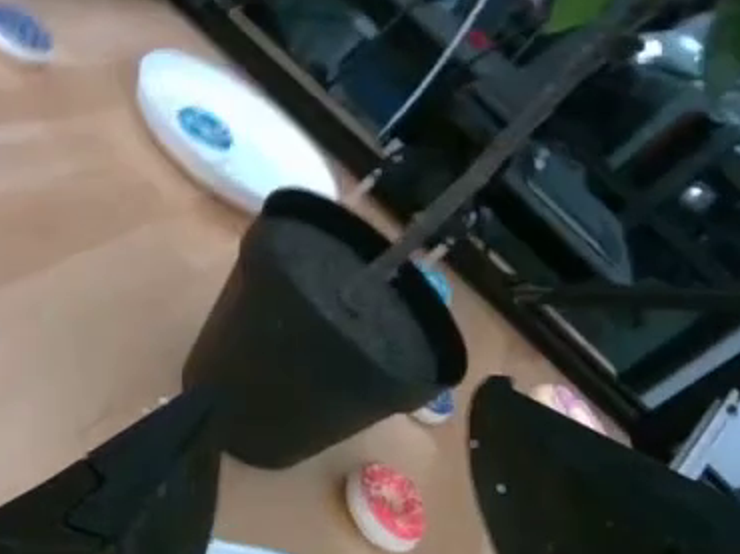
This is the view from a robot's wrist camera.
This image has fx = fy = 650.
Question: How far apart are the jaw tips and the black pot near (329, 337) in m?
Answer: 0.147

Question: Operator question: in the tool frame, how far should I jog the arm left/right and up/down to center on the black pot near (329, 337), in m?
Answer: right 0.007, then down 0.045

